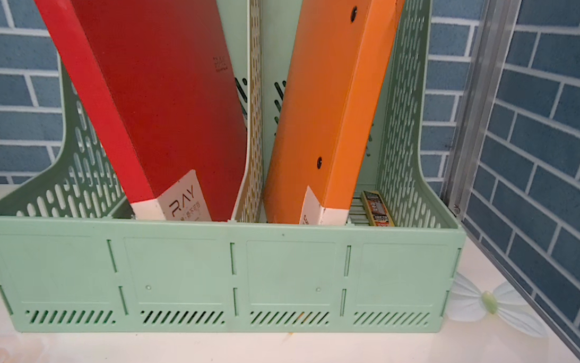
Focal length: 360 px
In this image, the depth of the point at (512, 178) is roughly 43 cm.
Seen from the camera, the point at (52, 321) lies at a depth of 27 cm.
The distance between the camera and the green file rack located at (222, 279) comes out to 25 cm.
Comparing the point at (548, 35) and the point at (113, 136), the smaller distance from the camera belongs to the point at (113, 136).
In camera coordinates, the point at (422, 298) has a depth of 26 cm.
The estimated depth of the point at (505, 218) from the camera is 44 cm.
